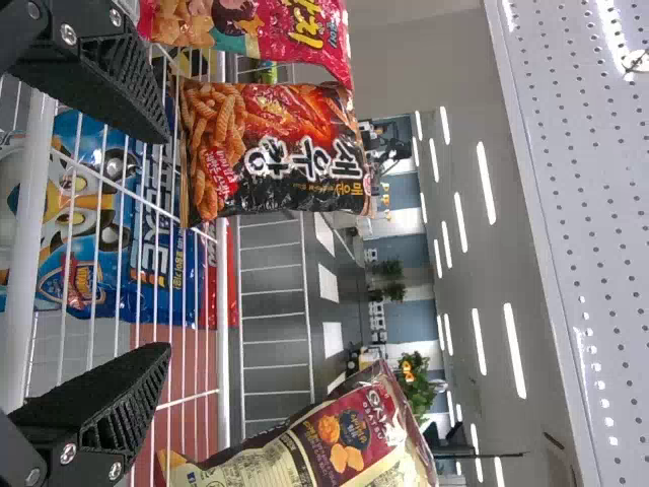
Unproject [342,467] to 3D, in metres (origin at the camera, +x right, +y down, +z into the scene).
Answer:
(0.012, 0.199, 0.349)

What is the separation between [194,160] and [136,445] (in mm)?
317

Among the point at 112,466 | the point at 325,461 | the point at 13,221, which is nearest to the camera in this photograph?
the point at 112,466

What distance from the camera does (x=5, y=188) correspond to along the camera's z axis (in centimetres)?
40.5

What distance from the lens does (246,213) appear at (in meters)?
0.406

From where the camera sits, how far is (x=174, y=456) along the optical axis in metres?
0.328

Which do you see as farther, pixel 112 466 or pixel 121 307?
pixel 121 307

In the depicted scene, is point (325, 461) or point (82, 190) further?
point (82, 190)

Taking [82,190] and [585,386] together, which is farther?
[82,190]

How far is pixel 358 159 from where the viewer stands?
0.451 m

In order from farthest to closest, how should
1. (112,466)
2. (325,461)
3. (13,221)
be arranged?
(13,221), (325,461), (112,466)

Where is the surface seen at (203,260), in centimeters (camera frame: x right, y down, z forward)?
(-14.4, 2.2, 46.0)

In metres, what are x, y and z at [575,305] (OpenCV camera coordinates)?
(0.239, 0.063, 0.385)

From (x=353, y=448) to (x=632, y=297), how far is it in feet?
0.987

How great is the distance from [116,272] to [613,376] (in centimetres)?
48.9

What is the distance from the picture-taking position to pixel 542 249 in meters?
0.402

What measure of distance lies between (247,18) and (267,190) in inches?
6.67

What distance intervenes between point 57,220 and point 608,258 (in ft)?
1.828

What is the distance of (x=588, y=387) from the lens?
1.210 ft

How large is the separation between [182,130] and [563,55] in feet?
1.389

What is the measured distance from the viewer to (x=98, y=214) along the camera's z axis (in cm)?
41.3

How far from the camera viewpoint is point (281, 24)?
40.8 centimetres

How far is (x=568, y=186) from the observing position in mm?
411
